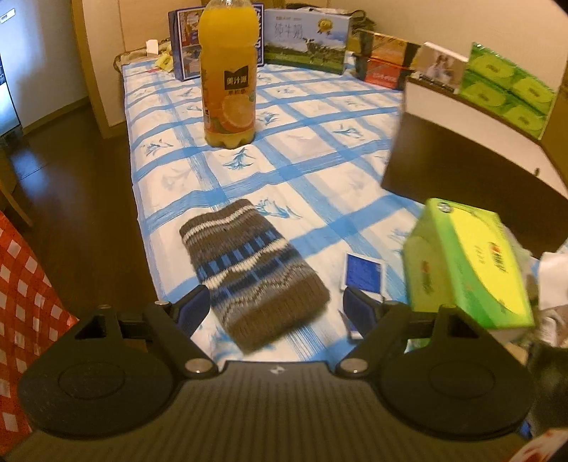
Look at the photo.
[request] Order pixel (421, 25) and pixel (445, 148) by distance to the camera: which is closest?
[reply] Pretty sure it's pixel (445, 148).
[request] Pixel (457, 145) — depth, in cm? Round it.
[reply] Looks like 25 centimeters.
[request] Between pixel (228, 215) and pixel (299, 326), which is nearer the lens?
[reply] The nearer one is pixel (299, 326).
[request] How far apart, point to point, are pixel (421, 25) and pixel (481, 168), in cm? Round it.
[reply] Around 128 centimeters.
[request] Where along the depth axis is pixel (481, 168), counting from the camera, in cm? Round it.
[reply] I'd estimate 25 centimeters.
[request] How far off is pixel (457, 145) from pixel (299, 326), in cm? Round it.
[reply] About 27 centimeters apart.
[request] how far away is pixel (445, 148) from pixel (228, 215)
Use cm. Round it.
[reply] 27 centimeters or so.
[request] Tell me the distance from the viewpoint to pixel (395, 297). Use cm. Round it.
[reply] About 24 centimeters.
